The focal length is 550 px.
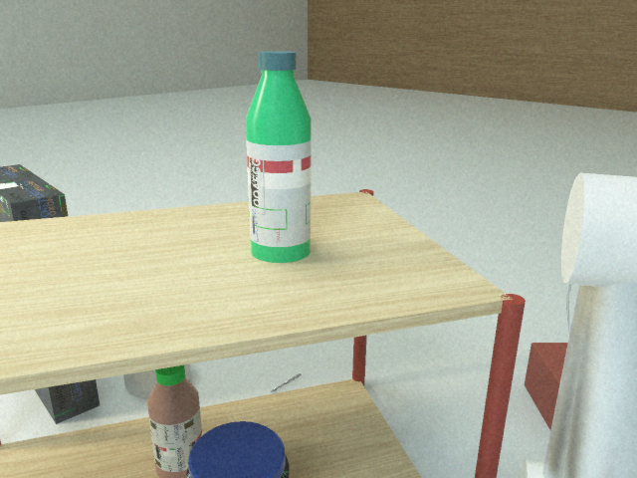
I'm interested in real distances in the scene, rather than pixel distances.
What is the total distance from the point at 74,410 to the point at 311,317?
1.576 feet

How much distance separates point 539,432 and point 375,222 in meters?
0.364

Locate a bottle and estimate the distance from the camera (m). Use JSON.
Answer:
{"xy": [279, 163], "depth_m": 0.446}

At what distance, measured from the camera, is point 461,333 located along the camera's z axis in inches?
36.24

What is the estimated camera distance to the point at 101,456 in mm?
639

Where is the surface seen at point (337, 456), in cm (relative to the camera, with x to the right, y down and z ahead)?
(2.3, 25.4, 64.2)

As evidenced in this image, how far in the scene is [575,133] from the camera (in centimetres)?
259.2

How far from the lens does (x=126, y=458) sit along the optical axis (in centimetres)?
63.6

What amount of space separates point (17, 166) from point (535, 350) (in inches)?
29.24

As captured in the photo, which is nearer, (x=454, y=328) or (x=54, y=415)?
(x=54, y=415)

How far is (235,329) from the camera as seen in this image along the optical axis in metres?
0.375

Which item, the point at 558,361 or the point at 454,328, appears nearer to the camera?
the point at 558,361

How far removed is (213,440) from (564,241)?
0.328 metres

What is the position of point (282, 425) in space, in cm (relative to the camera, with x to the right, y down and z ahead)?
(-4.6, 23.4, 69.0)

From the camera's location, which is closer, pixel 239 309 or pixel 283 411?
pixel 239 309

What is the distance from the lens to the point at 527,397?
763 millimetres

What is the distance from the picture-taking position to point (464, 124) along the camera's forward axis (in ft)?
9.169

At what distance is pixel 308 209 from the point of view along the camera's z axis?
47.8cm
